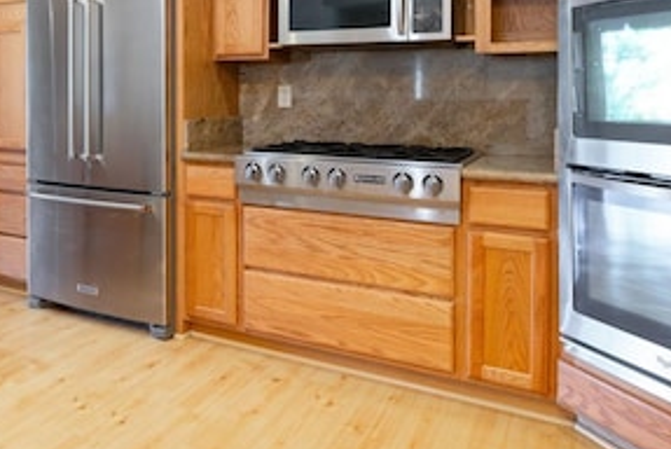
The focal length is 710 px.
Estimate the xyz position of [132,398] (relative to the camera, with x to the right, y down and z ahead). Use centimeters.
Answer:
(-79, 66, 275)

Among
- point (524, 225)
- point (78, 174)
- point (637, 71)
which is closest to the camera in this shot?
point (637, 71)

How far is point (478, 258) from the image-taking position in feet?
9.37

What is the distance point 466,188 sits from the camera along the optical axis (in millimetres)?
2822

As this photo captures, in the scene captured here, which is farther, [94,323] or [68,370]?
[94,323]

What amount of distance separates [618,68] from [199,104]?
1.78 meters

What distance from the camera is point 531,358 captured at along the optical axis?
2.85 meters

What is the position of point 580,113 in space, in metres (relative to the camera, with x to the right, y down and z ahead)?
(0.77, -0.38, 2.53)

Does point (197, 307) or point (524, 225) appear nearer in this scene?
point (524, 225)

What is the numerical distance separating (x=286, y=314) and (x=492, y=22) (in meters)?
1.51

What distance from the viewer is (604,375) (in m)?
2.62

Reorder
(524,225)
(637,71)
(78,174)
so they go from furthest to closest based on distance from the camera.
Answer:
(78,174) > (524,225) > (637,71)

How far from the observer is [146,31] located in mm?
3137

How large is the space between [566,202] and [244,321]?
1.43 m

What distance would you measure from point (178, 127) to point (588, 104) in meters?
1.68

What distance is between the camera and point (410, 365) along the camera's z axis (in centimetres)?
303

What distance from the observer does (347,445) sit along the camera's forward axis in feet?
8.46

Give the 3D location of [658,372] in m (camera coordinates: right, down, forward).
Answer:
(0.89, 0.41, 2.44)

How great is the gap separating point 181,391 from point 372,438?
75cm

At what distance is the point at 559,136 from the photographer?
8.66 feet

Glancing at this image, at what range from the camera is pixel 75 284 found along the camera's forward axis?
3.47 meters

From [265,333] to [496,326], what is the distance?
963 mm

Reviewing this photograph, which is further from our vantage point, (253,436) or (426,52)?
(426,52)
